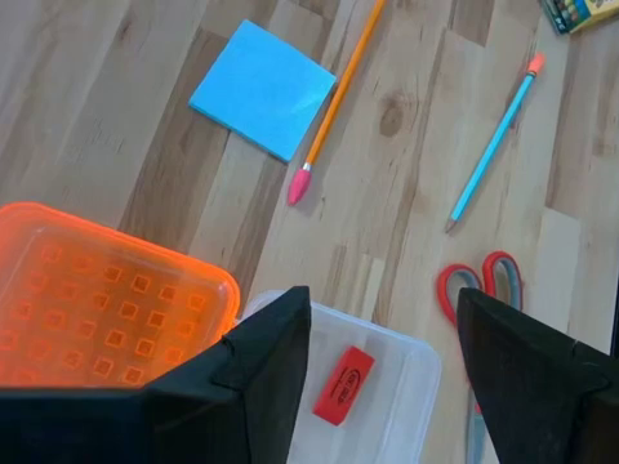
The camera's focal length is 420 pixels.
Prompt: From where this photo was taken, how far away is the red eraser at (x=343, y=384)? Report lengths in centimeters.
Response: 28

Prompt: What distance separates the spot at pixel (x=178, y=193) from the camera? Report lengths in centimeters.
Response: 28

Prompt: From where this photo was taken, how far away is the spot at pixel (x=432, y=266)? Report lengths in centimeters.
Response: 32

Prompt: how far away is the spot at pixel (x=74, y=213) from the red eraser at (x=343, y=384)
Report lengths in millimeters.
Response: 201

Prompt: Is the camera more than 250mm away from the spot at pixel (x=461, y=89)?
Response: yes

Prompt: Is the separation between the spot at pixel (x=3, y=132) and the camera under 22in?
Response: yes

